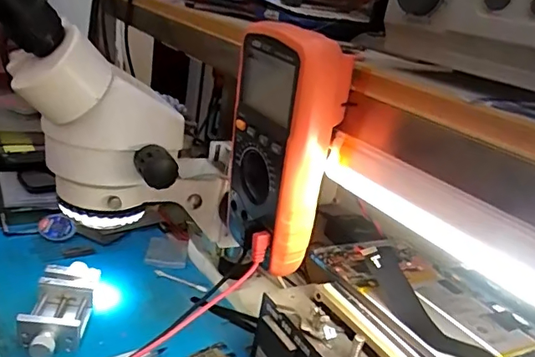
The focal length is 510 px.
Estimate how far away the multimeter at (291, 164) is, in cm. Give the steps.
Edges: (314, 31), (273, 274)
Real size: about 18.9 cm
Size in pixels = sqrt((314 - 273)^2 + (274 - 31)^2) = 246 px
Depth = focal length * real size / size in pixels = 510 * 18.9 / 246 = 39.2 cm
